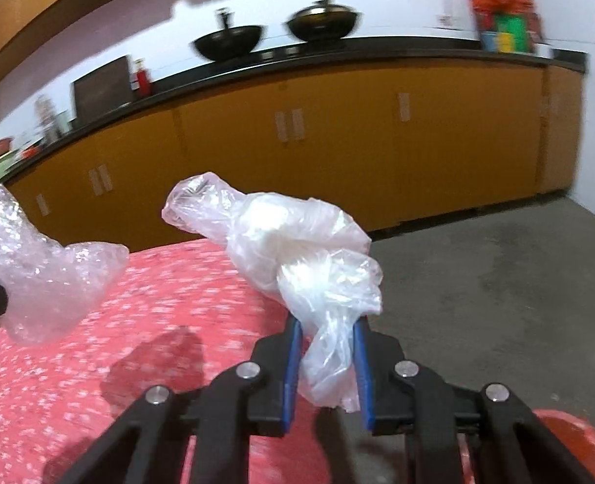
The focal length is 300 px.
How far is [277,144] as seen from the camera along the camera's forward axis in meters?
0.989

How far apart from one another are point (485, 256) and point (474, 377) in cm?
54.9

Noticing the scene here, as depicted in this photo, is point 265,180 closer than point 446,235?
Yes

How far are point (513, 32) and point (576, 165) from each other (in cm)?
82.7

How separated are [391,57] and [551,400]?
115.9 cm

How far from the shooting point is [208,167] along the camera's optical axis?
100.6cm

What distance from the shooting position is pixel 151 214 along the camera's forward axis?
1.070 meters

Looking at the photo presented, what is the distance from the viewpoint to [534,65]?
822mm

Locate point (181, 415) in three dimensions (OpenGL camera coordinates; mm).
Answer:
(-31, -44, -64)

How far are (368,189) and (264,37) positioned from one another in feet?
3.073

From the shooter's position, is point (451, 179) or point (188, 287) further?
point (451, 179)

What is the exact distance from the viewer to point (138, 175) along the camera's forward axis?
99.0cm

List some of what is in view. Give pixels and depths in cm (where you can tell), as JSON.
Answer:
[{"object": "grey floor", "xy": [524, 292], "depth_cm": 79.7}, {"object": "red-orange round bin", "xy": [578, 444]}]

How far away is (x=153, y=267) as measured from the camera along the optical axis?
413 mm

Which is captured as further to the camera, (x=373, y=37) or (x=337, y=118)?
(x=373, y=37)

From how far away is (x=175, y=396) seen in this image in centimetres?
6.7

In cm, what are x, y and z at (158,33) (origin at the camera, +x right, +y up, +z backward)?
(-75.4, 106.3, -115.7)

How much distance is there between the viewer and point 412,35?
124.1cm
